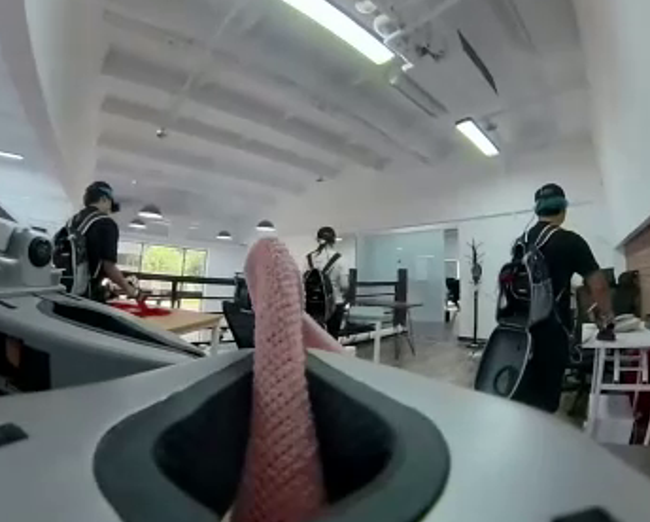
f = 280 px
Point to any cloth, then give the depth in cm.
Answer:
(273, 295), 10 cm
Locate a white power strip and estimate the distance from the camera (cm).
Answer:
not in frame
